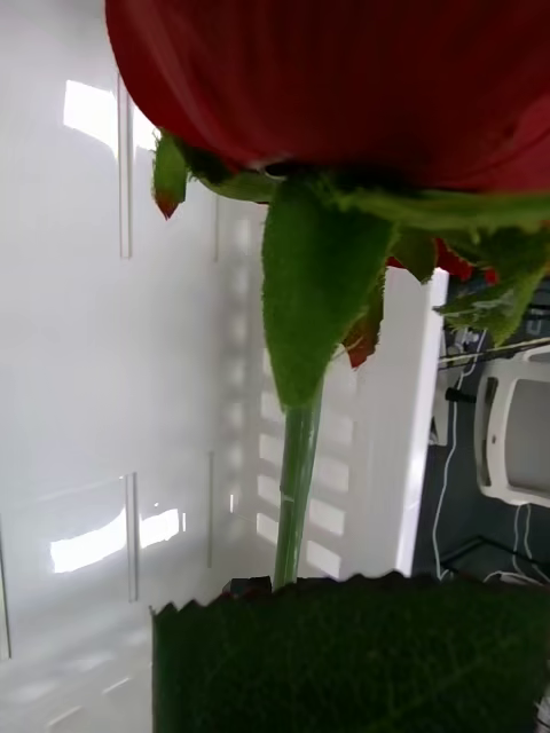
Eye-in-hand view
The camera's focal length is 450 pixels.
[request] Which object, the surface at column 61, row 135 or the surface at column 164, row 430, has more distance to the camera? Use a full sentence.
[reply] Ranking the surface at column 61, row 135 and the surface at column 164, row 430 by depth, the farther comes out as the surface at column 164, row 430.
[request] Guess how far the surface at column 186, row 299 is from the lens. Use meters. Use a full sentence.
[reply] Relative to the camera, the surface at column 186, row 299 sits at a depth of 0.228 metres.
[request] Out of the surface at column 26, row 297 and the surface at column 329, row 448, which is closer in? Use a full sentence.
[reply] In this photo, of the surface at column 26, row 297 and the surface at column 329, row 448, the one closer to the camera is the surface at column 26, row 297.
